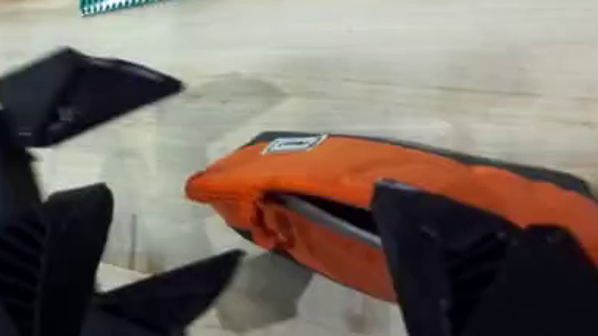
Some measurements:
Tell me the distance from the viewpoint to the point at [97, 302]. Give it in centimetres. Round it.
30 centimetres
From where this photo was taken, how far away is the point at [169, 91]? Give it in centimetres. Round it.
32 centimetres
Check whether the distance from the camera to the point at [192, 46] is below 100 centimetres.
yes
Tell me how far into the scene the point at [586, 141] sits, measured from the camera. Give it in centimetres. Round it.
32 centimetres
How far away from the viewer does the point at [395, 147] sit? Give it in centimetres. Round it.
31 centimetres
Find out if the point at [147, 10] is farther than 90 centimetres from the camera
no
